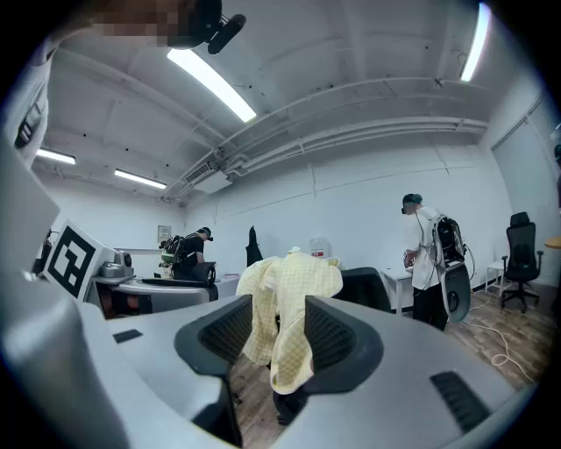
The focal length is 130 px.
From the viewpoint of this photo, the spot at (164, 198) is 2.92 m away.
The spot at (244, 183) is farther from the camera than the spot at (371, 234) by 1.17 m.
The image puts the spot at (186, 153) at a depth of 2.20 m.
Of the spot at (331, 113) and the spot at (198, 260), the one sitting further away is the spot at (331, 113).
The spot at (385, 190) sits 1.60 m from the camera.
